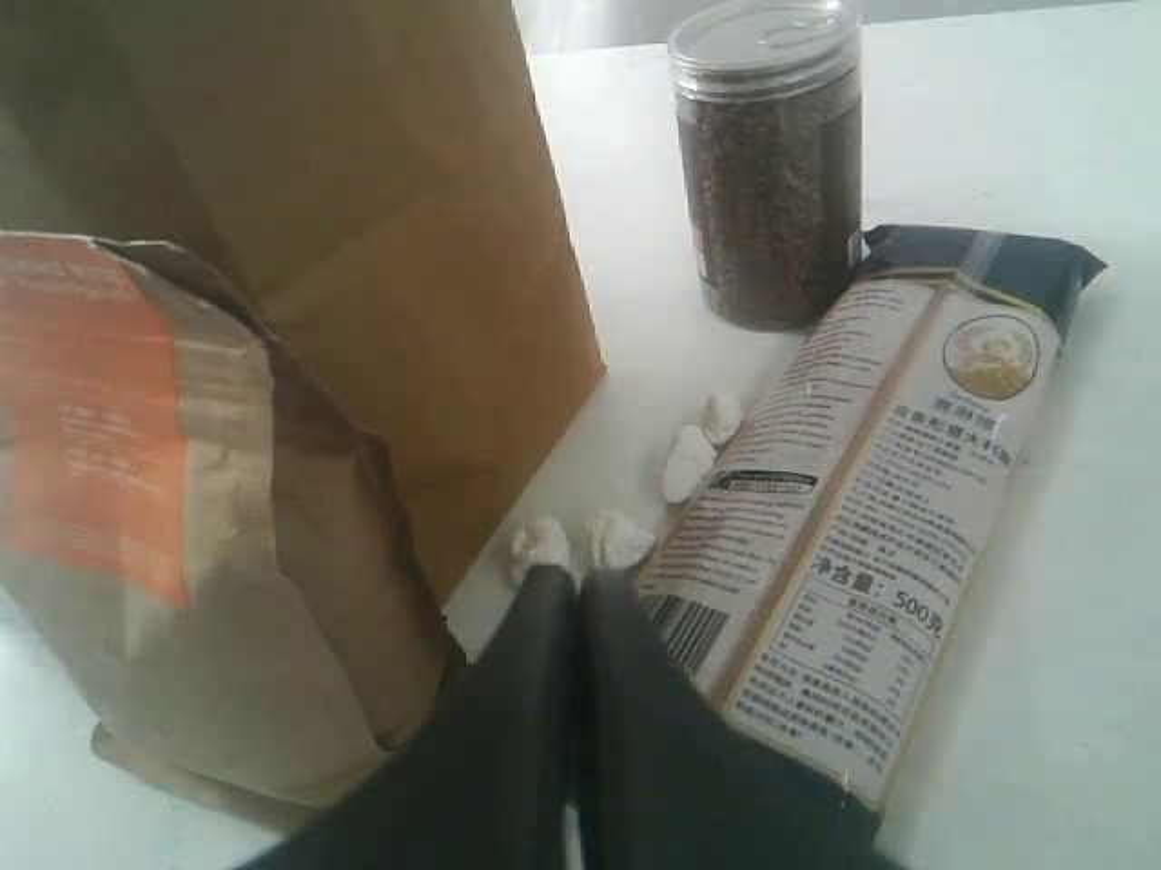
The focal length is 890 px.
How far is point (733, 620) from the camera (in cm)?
26.1
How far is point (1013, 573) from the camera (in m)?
0.277
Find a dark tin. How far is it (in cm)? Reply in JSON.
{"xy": [764, 165], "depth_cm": 35.1}
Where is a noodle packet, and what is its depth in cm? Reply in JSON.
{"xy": [860, 506], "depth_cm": 27.8}
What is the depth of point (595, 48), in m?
0.798
